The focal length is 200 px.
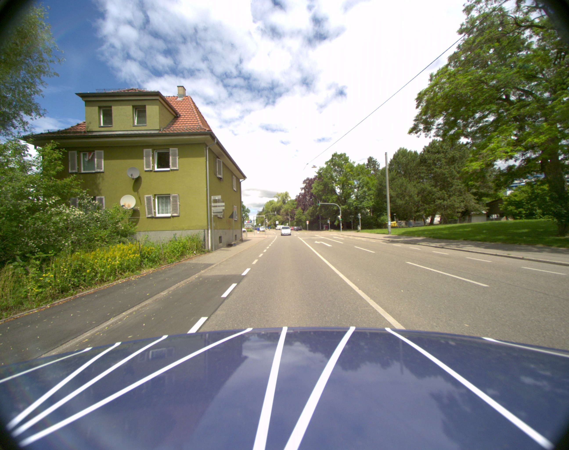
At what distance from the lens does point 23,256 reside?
4.65m

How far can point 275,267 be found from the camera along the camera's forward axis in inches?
320

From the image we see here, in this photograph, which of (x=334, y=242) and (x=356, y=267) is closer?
(x=356, y=267)

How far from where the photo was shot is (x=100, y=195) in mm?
11796

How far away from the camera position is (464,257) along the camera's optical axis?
9.27m

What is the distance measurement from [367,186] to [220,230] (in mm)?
37373

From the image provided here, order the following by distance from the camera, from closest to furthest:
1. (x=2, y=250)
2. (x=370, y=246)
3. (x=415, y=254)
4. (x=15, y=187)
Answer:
(x=2, y=250), (x=15, y=187), (x=415, y=254), (x=370, y=246)

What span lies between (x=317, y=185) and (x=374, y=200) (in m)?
15.8

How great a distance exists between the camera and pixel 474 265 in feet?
25.0

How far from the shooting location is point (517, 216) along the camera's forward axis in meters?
24.3

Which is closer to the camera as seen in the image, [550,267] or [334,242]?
[550,267]

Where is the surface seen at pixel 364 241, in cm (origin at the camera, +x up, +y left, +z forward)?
(-133, -720, 1818)

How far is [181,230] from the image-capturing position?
11.8 m

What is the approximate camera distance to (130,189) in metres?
11.8

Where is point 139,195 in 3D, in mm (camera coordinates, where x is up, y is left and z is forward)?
(1881, 8645, 11783)

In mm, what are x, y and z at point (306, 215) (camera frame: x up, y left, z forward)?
(3558, -6539, 63073)

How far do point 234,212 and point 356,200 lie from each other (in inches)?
1366

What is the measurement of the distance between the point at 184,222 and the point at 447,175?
39.5 meters

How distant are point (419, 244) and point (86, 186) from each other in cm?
2187

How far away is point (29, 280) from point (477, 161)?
18252 mm

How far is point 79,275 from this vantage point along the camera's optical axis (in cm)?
511

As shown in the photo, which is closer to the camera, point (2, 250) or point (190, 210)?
point (2, 250)

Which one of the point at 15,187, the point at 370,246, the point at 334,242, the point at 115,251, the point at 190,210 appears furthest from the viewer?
the point at 334,242
